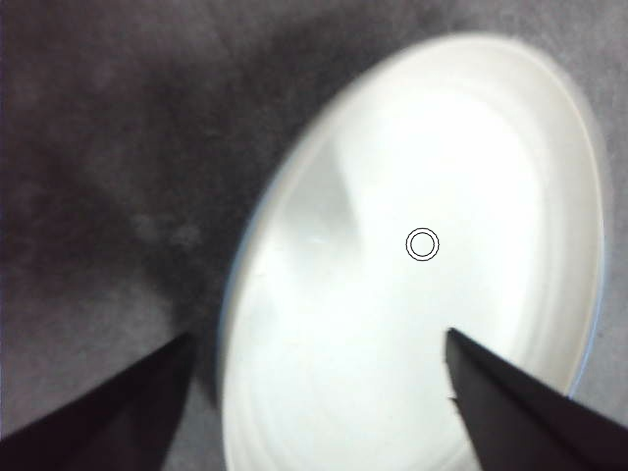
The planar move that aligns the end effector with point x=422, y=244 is 41 mm right and 3 mm up.
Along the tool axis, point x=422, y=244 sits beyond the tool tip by 66 mm.
